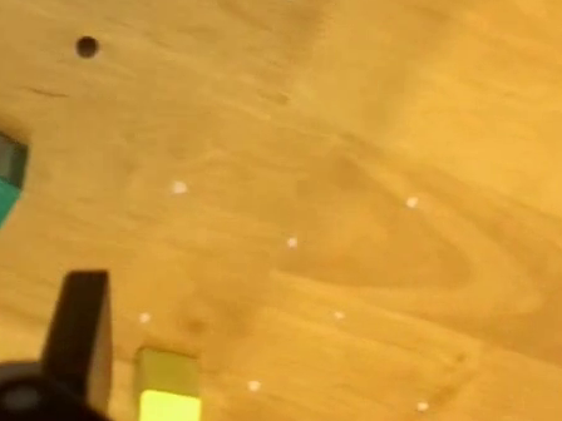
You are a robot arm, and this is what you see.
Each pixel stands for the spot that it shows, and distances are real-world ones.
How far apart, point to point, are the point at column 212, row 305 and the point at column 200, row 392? 5.4cm
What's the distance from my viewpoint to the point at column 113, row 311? 43.9cm
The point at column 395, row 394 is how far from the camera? 48.7cm
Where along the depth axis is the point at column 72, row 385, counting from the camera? 12.0cm
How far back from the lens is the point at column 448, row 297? 46.5cm
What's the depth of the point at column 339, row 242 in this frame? 44.1cm
